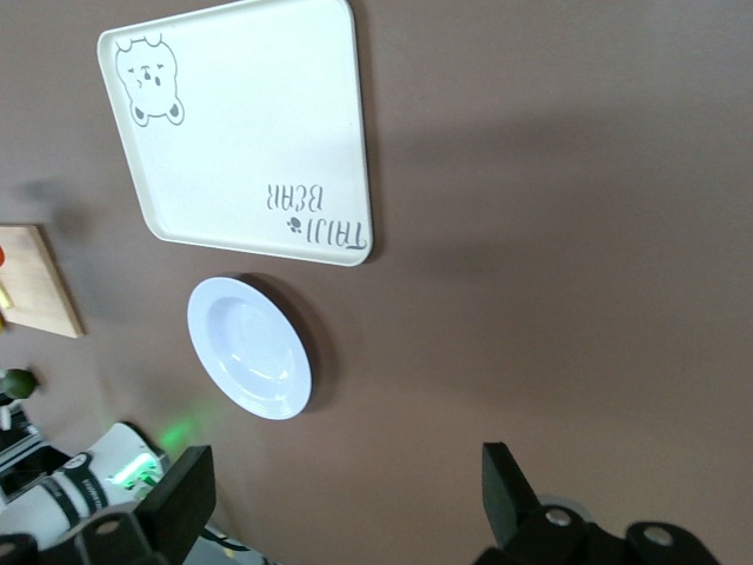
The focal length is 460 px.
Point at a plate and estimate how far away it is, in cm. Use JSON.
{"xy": [247, 344], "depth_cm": 64.8}
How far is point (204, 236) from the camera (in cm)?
61.3
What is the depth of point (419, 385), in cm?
52.8
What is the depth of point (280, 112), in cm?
47.4
